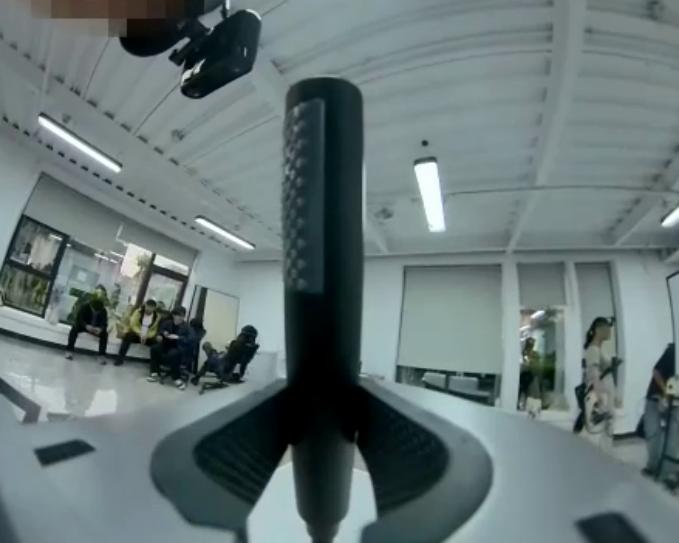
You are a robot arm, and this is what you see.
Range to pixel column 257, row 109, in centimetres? 161.6cm
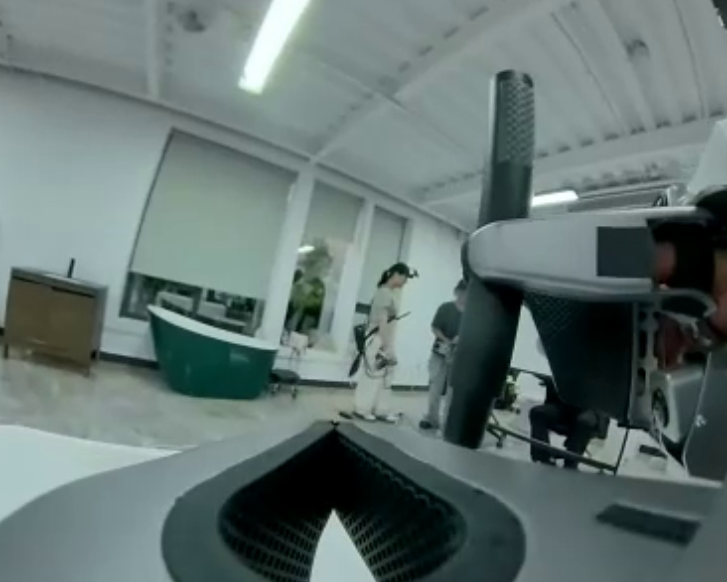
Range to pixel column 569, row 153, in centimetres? 246.8cm
